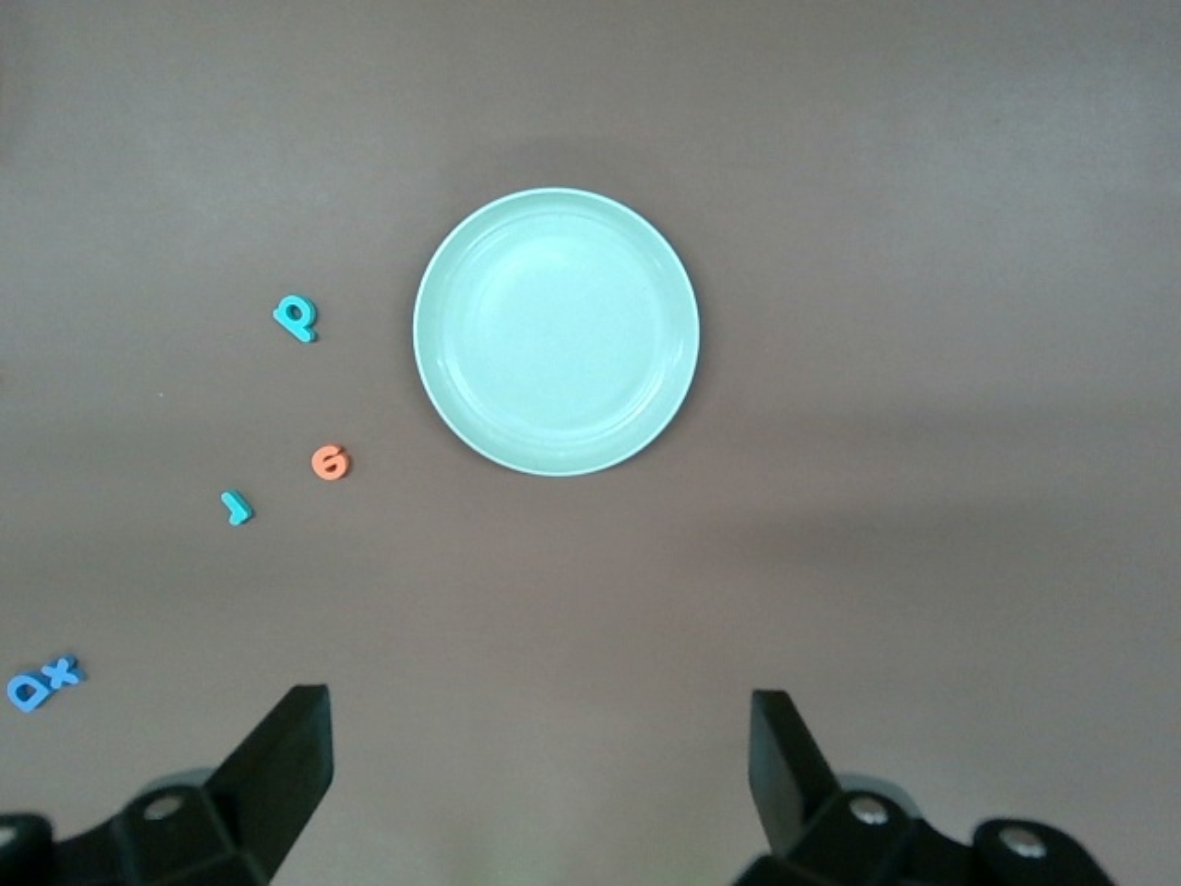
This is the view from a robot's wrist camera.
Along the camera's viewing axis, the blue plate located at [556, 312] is 51.1 cm out.
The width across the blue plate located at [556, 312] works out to 19.7 cm.
